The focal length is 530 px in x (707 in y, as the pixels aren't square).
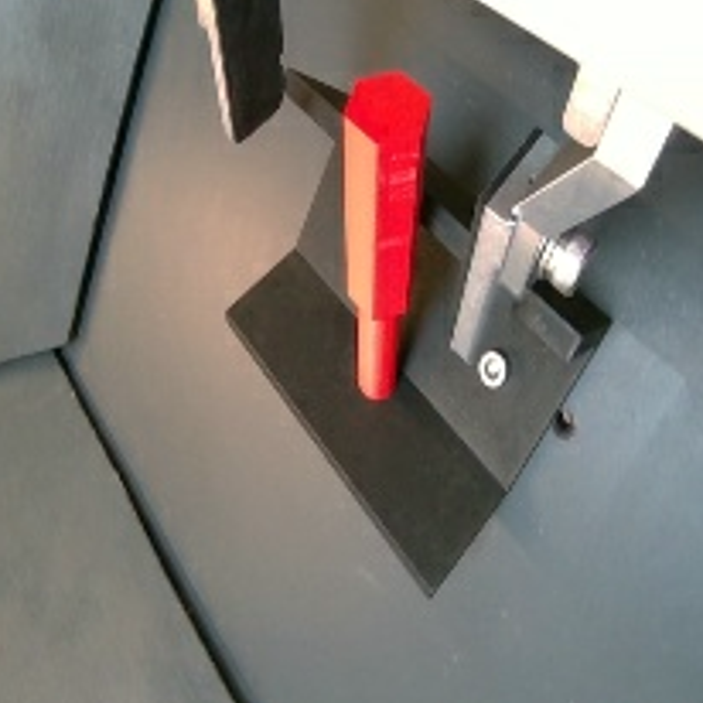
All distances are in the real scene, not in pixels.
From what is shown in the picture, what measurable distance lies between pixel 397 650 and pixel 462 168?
15.5 centimetres

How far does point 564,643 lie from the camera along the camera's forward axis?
0.197m

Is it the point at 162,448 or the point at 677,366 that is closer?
the point at 677,366

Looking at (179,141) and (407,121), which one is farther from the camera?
(179,141)

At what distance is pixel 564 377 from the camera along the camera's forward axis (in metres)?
0.182

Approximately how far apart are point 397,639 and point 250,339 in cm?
11.7

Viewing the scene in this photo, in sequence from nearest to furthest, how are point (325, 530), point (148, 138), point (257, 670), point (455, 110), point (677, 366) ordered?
point (677, 366)
point (455, 110)
point (325, 530)
point (257, 670)
point (148, 138)

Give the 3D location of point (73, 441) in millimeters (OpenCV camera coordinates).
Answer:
(-188, 46, 351)

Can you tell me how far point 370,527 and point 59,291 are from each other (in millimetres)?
250

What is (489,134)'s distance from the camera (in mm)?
196

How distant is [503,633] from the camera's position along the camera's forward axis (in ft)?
0.685

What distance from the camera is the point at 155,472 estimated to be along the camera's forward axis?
0.327 metres

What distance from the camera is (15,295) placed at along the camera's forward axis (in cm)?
34.8

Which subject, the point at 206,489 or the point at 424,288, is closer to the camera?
the point at 424,288

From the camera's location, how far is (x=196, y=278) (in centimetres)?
29.3

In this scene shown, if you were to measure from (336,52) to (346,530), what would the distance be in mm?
162

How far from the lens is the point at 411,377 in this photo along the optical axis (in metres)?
0.215

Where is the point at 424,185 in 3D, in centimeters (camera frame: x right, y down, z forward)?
(2.3, -3.9, 16.7)

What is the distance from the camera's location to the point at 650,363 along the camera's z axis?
0.571ft

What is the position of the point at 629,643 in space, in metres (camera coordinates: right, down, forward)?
(0.093, 0.073, 0.185)

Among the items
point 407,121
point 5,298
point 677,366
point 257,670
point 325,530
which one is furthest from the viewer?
point 5,298

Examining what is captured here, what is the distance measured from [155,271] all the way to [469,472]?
0.209 m

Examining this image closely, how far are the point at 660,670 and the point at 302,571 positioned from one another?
0.494 feet
